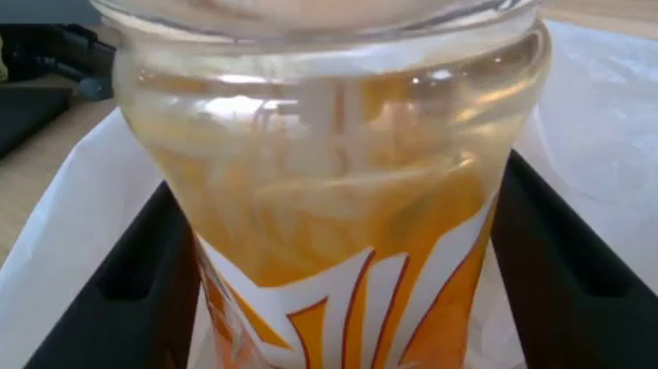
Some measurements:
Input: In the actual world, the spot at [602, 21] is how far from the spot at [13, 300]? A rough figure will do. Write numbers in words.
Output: three hundred fifty-six millimetres
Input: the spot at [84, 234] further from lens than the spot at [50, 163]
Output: no
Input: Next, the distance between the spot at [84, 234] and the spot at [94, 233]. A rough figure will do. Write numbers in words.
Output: three millimetres
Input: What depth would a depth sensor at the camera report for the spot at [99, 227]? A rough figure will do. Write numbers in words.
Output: one hundred twenty-six millimetres
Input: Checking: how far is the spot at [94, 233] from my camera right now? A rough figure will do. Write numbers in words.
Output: one hundred twenty-five millimetres
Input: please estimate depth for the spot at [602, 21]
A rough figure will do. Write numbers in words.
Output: three hundred twenty-one millimetres
